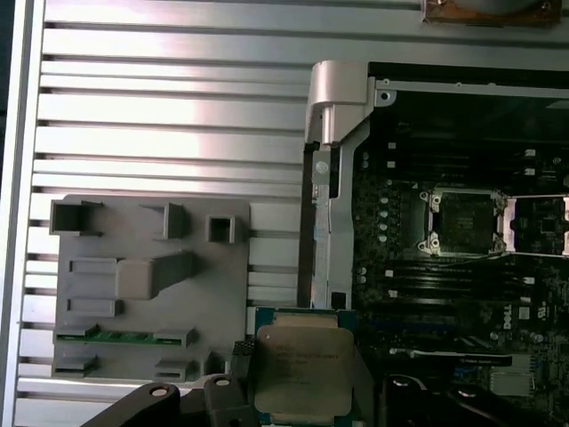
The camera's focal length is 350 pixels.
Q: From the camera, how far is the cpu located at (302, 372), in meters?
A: Close to 0.152 meters.
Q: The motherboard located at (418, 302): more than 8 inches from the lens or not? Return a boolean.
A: True
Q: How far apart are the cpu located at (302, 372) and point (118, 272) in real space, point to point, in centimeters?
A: It comes to 17.4 centimeters.
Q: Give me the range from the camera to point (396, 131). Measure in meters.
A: Point (396, 131) sits about 0.366 meters away.
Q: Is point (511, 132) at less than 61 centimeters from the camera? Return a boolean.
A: True
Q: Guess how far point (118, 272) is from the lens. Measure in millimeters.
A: It's about 263 millimeters away.
